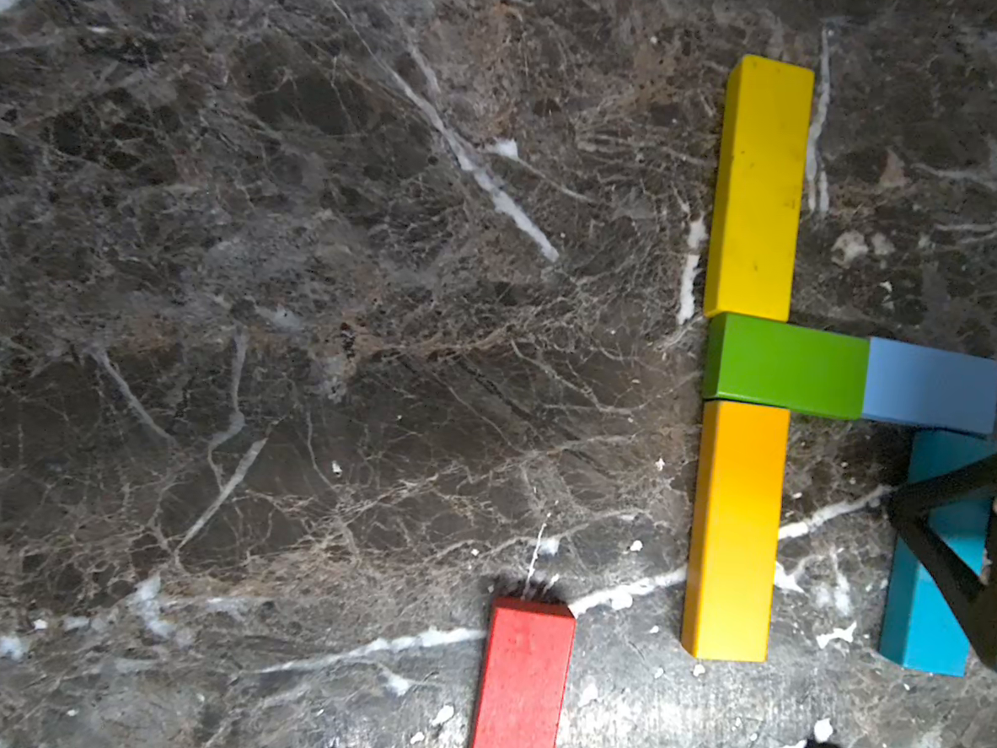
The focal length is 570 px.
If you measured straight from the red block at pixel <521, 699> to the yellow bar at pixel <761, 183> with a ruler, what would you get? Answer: around 19.8 centimetres
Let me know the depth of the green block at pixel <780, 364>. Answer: around 21.4 centimetres
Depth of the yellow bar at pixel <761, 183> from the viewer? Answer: around 21.3 centimetres
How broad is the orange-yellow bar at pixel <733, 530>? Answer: around 3.3 centimetres
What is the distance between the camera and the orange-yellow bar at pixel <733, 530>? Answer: around 21.3 centimetres
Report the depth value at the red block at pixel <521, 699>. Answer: around 20.0 centimetres
